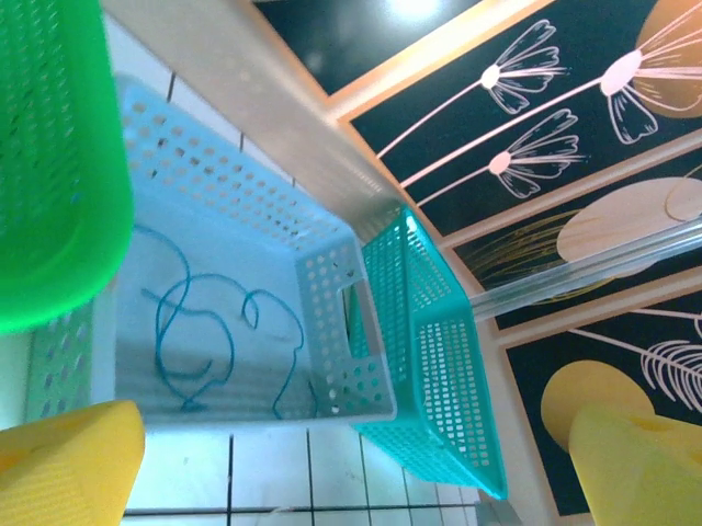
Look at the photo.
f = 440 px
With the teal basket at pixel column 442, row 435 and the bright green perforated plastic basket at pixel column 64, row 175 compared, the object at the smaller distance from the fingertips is the bright green perforated plastic basket.
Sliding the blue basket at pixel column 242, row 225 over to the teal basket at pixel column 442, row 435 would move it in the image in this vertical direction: down.
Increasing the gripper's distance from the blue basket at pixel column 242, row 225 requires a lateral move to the right.
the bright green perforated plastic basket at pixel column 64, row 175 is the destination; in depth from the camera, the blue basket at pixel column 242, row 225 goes closer
